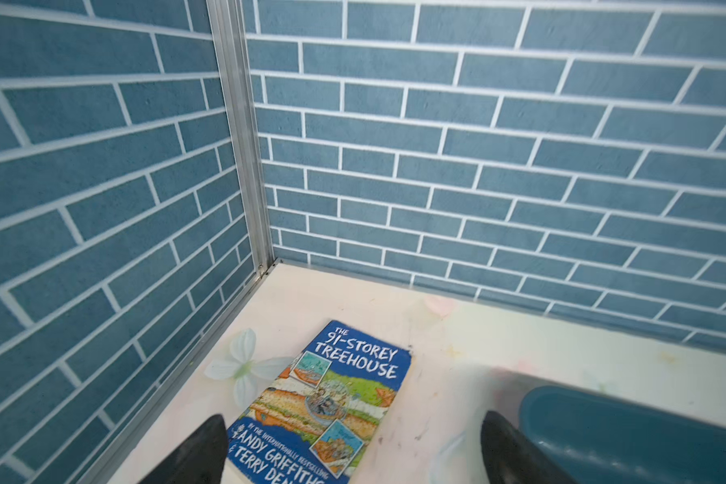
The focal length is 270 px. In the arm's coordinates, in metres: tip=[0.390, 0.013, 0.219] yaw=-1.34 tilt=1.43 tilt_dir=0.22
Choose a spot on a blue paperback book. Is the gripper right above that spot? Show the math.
Blue paperback book: at (331, 402)
Going straight down, the gripper lands: below the image
Error right in the image: about -0.016 m
Error up in the image: about 0.115 m
Image right, in the arm's axes = (cos(yaw), sin(yaw)) = (cos(-1.34), sin(-1.34)) = (0.229, -0.973)
Image up, in the arm's axes = (-sin(yaw), cos(yaw)) = (0.973, 0.229)
Move = error right * image right + error up * image up = -0.016 * (0.229, -0.973) + 0.115 * (0.973, 0.229) = (0.108, 0.042) m
Goal = tip + move = (0.390, 0.013) + (0.108, 0.042) = (0.498, 0.055) m
Length of the move = sqrt(0.108^2 + 0.042^2) = 0.116 m
Lined up (within 0.02 m)? 0.116 >= 0.02, so no
